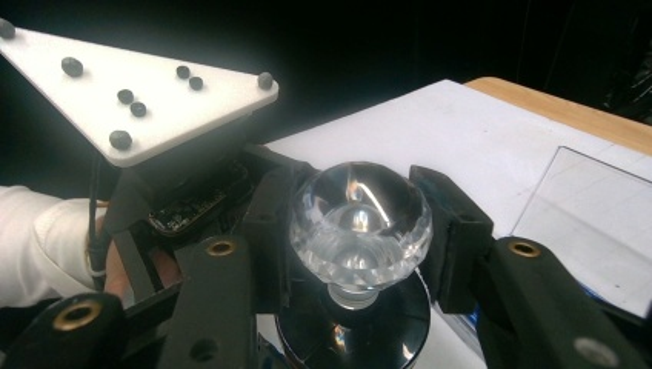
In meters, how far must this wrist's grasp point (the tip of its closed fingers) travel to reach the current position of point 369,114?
0.433

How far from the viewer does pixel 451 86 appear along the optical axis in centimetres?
56.2

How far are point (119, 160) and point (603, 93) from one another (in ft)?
5.551

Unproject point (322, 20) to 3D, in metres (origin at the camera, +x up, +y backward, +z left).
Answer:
(0.529, -1.076, 0.011)

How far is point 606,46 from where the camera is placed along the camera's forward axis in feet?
3.922

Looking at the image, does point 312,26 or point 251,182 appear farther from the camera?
point 312,26

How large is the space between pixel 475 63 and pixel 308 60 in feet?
2.532

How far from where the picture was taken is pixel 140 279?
0.125 metres

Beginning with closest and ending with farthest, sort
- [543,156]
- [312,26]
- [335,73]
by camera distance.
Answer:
[543,156] < [312,26] < [335,73]

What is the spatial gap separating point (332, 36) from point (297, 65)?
0.162 m

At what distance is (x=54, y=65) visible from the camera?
0.349 feet

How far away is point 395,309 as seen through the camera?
9.3 centimetres

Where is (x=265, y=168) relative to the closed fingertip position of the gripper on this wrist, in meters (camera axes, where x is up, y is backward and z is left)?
(0.015, -0.055, 0.039)

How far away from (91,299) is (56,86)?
78 mm

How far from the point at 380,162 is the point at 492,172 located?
0.128m

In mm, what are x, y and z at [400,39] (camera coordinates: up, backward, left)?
(565, -1296, -292)

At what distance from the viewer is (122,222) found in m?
0.139

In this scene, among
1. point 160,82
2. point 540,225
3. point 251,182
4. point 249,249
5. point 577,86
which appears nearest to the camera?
point 249,249

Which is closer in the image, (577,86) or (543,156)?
(543,156)

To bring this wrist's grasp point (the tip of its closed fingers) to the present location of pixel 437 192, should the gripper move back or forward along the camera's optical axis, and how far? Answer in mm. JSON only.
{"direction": "back", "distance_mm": 24}

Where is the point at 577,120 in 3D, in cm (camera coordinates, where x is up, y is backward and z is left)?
(8.8, -45.6, -34.7)

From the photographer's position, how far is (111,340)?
0.055 m

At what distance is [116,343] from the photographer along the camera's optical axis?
5.7 centimetres

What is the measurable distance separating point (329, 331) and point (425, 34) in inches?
60.36

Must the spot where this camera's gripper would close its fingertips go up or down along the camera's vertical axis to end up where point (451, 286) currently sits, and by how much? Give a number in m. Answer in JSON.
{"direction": "down", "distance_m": 0.018}

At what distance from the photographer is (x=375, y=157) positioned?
1.409 ft

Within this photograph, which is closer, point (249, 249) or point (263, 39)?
point (249, 249)
